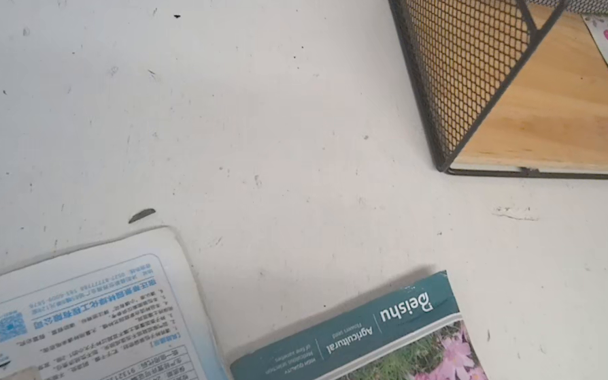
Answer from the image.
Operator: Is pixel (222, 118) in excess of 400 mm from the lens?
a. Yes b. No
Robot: b
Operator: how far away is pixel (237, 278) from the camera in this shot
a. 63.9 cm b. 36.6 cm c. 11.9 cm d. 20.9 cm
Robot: d
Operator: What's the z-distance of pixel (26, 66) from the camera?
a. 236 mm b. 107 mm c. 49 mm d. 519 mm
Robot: a
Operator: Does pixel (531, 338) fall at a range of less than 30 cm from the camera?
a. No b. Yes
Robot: b
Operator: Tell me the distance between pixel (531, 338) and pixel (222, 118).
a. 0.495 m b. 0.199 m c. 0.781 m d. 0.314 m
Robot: b
